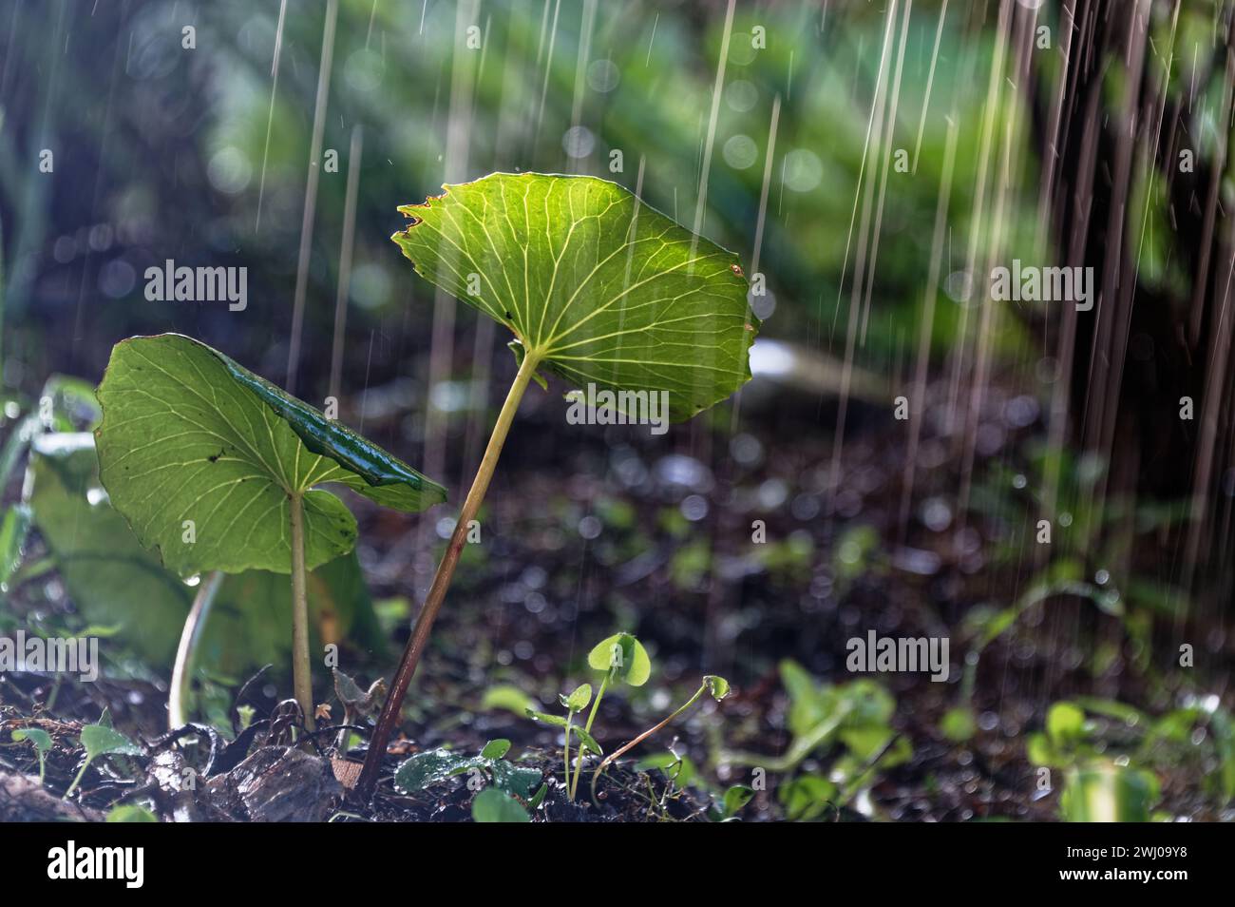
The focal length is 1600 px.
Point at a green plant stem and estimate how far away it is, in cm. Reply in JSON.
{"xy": [445, 577], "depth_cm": 46.7}
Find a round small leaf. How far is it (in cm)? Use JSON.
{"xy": [231, 462], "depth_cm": 47.9}
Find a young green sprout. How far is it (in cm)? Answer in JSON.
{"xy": [575, 321], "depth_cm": 46.7}
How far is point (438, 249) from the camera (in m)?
0.46
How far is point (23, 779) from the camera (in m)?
0.49
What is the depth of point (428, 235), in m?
0.45
